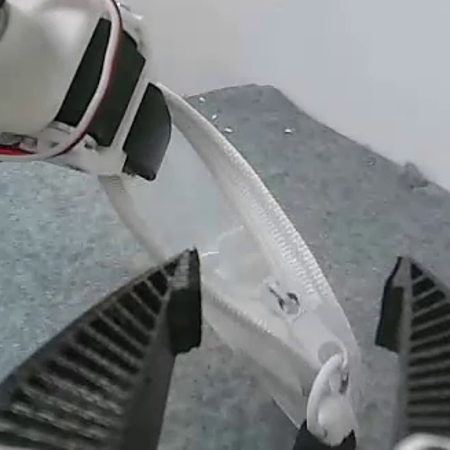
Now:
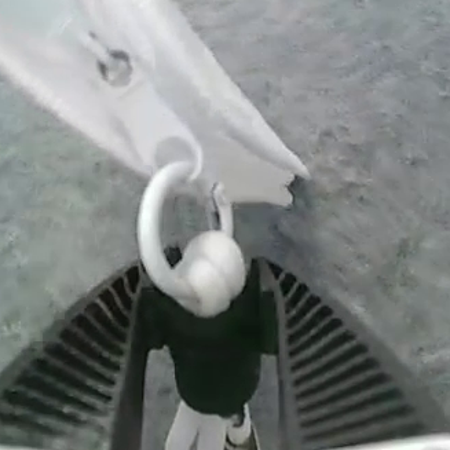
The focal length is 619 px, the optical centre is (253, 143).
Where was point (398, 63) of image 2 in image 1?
hidden
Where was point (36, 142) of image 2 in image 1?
hidden
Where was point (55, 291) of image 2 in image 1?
out of view
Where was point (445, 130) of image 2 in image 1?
out of view
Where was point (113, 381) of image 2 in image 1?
on the gripper
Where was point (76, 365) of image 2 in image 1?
on the gripper
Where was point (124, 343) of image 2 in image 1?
on the gripper
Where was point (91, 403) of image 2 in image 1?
on the gripper
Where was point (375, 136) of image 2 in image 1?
hidden
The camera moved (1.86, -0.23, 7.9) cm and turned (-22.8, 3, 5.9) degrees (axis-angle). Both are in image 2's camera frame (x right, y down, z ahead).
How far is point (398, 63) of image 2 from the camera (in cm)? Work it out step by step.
In image 1: hidden, so can't triangulate
Estimated depth ≈ 36.6 cm
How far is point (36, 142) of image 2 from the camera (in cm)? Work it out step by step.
In image 1: hidden, so can't triangulate
Estimated depth ≈ 33.1 cm
